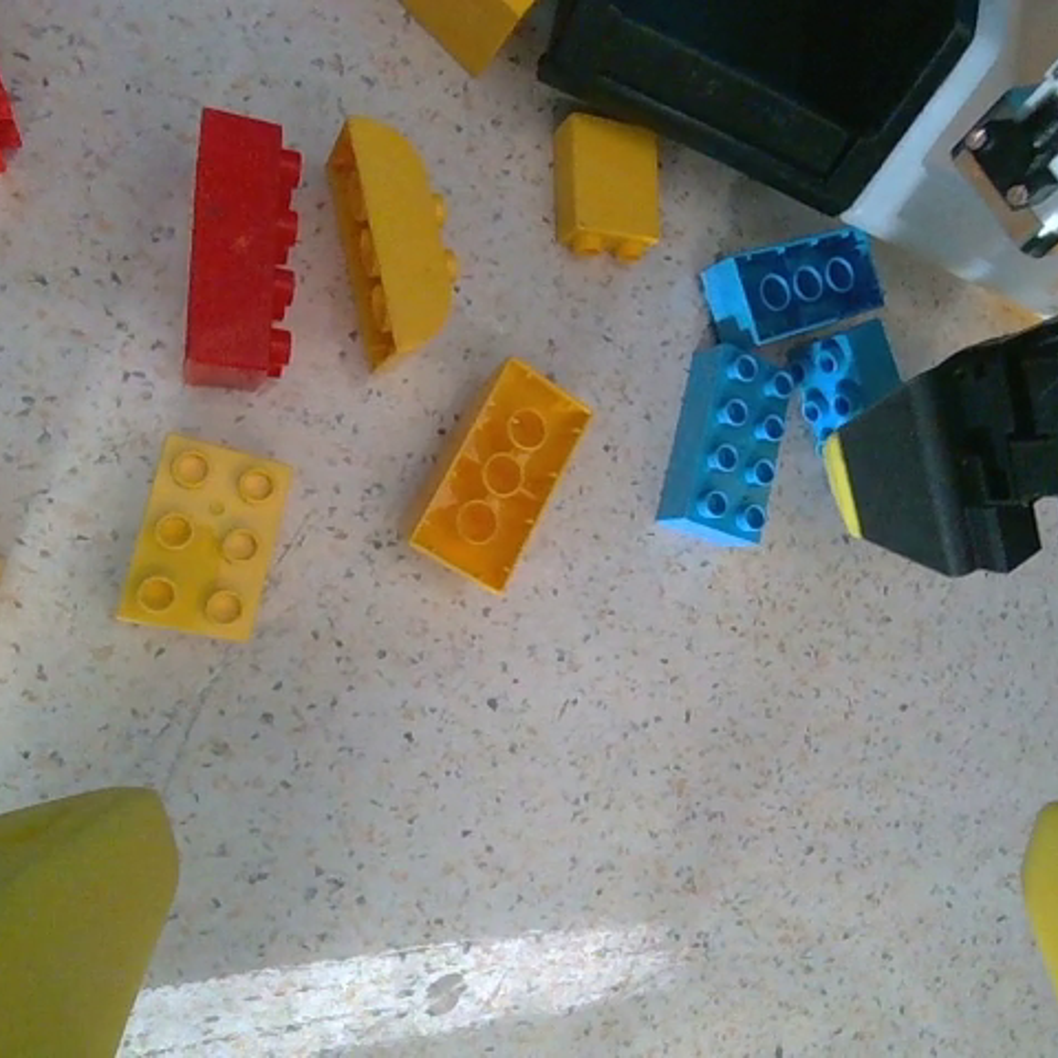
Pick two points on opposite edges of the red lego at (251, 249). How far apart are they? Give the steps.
Actual size ≈ 2.6 cm
Edges: (193, 246), (290, 252)
Size in the image = √((290 − 193)² + (252 − 246)²) = 97 px
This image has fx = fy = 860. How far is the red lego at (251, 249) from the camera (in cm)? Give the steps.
Depth = focal length × actual size / size in the image = 860 × 2.6 / 97 = 23.1 cm
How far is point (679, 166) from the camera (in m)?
0.31
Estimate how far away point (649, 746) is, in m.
0.29
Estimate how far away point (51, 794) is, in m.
0.21
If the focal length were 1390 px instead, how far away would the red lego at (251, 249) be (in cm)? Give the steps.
Depth = focal length × actual size / size in the image = 1390 × 2.6 / 97 = 37.3 cm
